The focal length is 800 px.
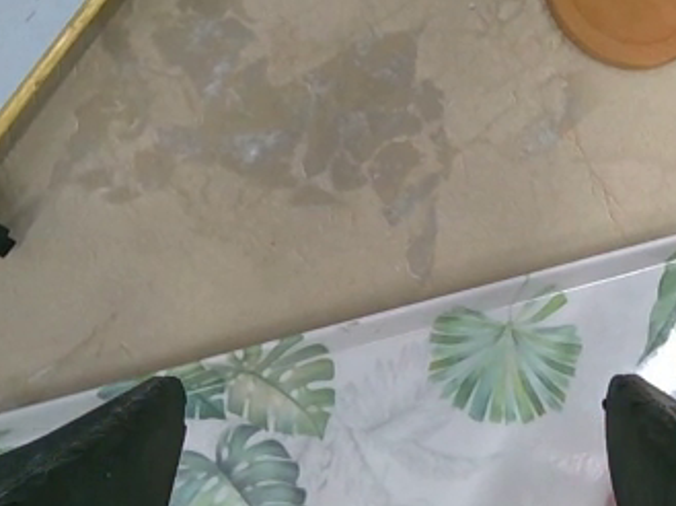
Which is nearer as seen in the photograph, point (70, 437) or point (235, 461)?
point (70, 437)

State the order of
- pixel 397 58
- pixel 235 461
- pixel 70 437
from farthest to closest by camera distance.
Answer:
pixel 397 58 > pixel 235 461 > pixel 70 437

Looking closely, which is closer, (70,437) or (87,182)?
(70,437)

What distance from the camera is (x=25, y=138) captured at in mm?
363

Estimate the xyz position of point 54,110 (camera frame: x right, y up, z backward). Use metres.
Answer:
(-0.122, 0.062, -0.365)

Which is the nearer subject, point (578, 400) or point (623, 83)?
point (578, 400)

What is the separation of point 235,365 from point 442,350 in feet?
0.30

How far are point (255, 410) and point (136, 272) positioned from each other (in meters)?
0.08

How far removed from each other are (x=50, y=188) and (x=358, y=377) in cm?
15.6

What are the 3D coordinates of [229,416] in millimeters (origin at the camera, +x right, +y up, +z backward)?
(-46, -70, -348)

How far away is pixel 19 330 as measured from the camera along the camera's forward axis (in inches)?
13.96

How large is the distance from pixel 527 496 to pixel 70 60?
279 mm

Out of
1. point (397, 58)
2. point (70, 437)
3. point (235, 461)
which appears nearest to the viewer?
point (70, 437)

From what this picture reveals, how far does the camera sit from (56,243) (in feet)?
1.18

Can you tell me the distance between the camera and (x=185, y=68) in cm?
37.0

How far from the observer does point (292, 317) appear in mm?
360

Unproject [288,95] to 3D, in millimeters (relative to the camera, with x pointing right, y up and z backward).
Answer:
(-22, 72, -371)

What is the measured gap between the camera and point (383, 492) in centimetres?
34.6

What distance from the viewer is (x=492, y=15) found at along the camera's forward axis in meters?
0.38

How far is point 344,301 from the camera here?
36.2cm

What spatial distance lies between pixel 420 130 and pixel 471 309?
0.284 feet

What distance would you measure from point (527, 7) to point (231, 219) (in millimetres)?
174

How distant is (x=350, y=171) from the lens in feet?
1.21
